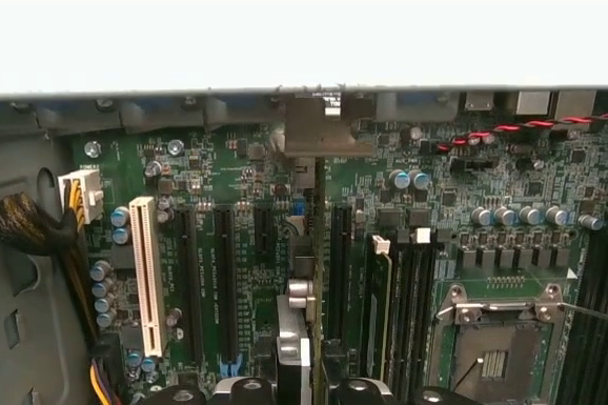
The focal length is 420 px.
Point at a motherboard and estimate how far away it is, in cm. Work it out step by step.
Pixel: (426, 252)
Edge pixels: (86, 238), (582, 272)
Size in pixels = √((582 - 86)² + (272 - 238)²) = 497 px
Actual size ≈ 27.7 cm
Distance = focal length · actual size / size in pixels = 420 · 27.7 / 497 = 23.4 cm
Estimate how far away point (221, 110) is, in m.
0.100
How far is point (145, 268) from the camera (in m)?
0.213
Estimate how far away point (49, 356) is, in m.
0.197
